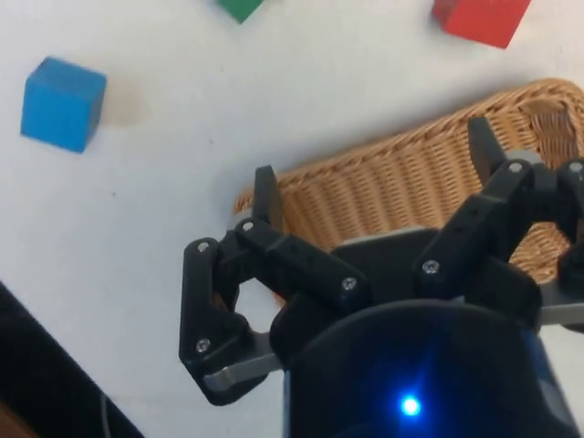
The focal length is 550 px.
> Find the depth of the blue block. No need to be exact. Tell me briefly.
The camera is separated from the blue block by 42 cm.
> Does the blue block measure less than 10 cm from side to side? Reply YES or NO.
YES
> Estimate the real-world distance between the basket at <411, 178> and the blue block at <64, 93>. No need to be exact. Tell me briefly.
The distance of the basket at <411, 178> from the blue block at <64, 93> is about 30 cm.
